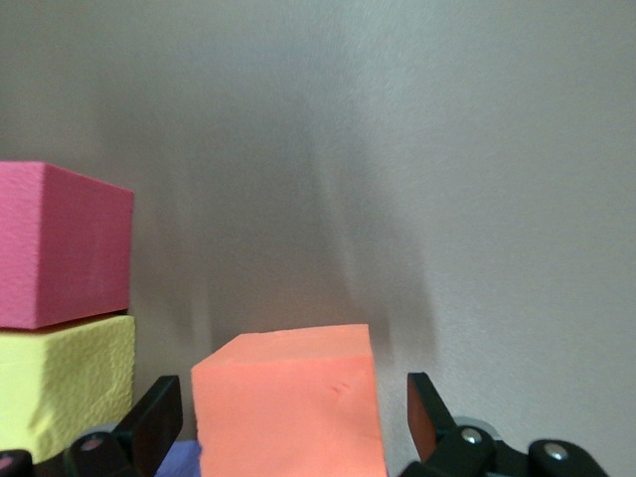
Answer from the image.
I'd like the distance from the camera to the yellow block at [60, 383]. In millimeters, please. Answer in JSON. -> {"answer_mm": 144}
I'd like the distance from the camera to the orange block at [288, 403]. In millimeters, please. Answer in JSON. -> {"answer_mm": 118}
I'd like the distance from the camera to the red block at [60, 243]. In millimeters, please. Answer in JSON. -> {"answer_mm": 146}
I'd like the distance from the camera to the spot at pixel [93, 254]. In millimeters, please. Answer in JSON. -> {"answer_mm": 167}
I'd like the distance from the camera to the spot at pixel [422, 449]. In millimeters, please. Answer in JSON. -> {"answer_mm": 124}
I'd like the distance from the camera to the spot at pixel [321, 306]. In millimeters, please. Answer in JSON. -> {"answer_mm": 187}
